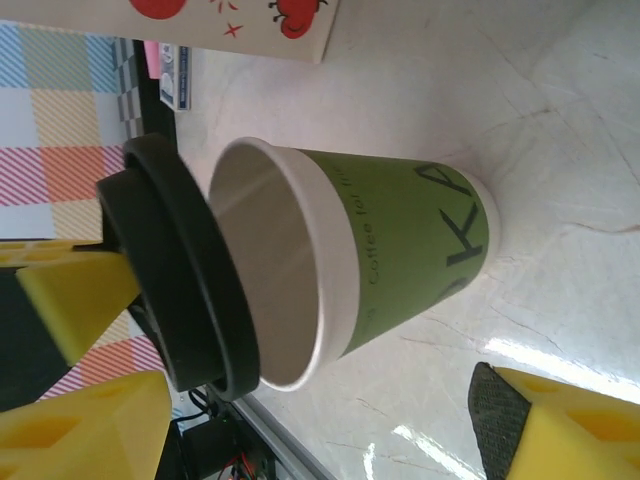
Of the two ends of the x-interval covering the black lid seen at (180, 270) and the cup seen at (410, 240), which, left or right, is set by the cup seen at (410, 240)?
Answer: right
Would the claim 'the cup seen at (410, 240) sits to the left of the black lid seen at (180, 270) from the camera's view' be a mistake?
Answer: yes
